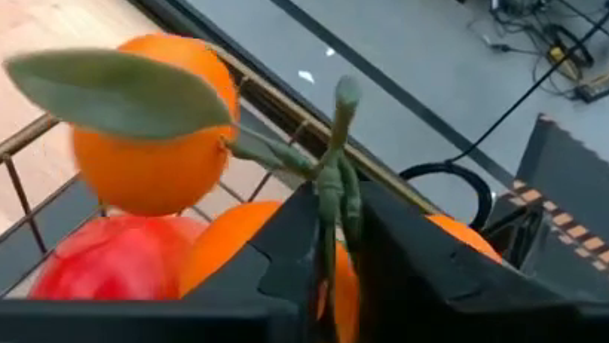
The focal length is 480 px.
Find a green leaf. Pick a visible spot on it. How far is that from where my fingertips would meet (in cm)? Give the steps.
Where the fingertips would meet: at (337, 199), depth ≈ 10.9 cm
Green leaf: at (115, 92), depth ≈ 9.7 cm
Ahead = object depth - fingertip depth = 9.7 - 10.9 = -1.2 cm
Right of the fingertips ≈ -4.6 cm
Down from the fingertips ≈ -2.4 cm
Straight-line distance = √(ahead² + right² + down²) = √((-1.2)² + (-4.6)² + (-2.4)²) = 5.3 cm
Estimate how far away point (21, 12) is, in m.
0.311
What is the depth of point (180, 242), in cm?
17.5
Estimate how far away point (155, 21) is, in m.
0.346
